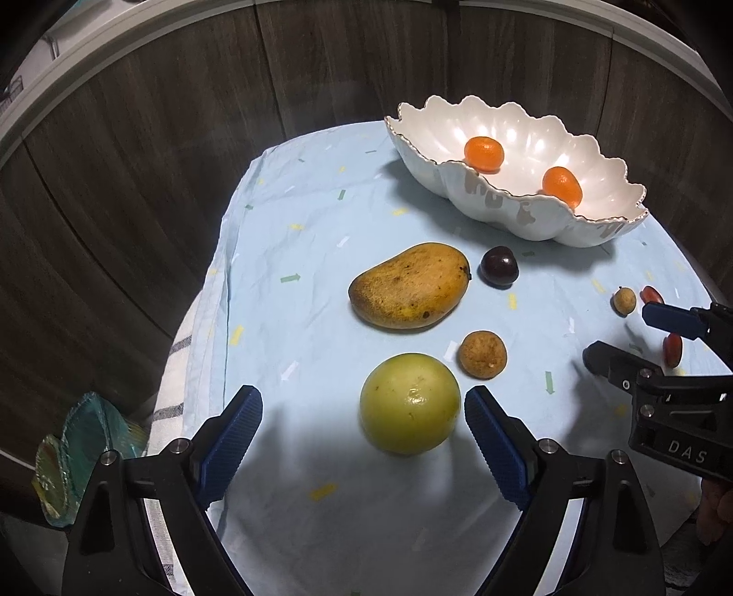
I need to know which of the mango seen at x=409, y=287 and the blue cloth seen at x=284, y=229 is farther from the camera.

The blue cloth.

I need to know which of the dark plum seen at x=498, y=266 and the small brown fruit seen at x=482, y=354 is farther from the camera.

The dark plum.

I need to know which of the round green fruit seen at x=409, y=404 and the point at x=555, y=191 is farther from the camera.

The point at x=555, y=191.

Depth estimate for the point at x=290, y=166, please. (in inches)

12.2 inches.

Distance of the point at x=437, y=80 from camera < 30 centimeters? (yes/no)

No.

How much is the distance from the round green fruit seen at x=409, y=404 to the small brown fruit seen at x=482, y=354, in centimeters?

5.5 centimeters.

